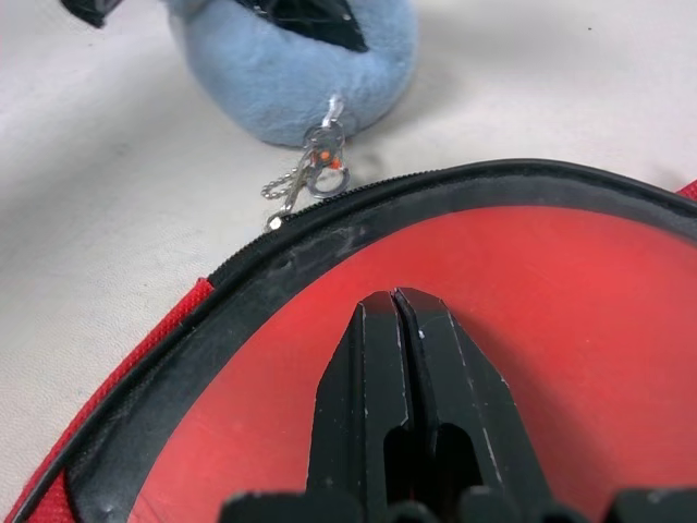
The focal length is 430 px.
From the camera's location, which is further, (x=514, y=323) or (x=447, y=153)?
(x=447, y=153)

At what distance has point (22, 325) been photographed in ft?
0.446

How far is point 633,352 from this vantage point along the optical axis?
0.320ft

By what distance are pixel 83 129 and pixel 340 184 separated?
126 mm

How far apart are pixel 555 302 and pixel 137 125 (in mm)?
180

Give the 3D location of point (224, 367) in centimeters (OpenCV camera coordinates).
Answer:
(-2.8, 2.5, 10.0)

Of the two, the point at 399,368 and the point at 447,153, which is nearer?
the point at 399,368

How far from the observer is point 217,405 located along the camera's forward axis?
0.095 meters

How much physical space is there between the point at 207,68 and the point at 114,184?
2.41 inches

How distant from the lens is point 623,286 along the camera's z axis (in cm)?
10.6

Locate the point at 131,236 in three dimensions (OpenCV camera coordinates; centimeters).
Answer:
(-7.6, -0.9, 15.3)

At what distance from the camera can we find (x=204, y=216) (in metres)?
0.155

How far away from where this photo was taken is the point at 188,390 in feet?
0.322

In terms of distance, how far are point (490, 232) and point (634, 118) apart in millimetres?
99

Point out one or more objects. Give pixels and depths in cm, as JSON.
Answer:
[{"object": "small pale blue plush ball", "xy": [294, 65], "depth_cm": 14.3}, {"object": "table tennis paddle", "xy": [522, 317], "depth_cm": 10.4}]

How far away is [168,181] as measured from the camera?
16.7 cm

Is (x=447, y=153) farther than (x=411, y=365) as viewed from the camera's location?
Yes

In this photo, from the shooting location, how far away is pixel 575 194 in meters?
0.124
